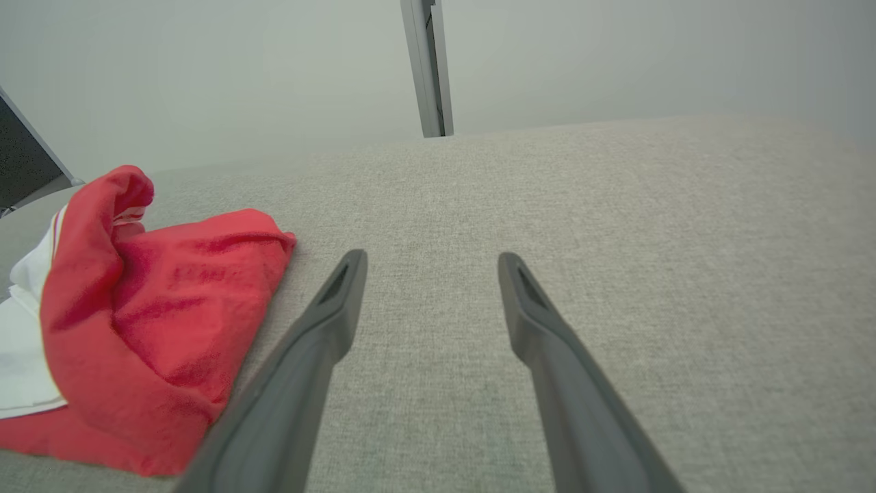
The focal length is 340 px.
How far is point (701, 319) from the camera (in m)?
0.157
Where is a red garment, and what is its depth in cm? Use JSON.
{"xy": [156, 295], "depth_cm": 15.7}
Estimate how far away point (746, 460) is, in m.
0.115
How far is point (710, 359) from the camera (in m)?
0.143
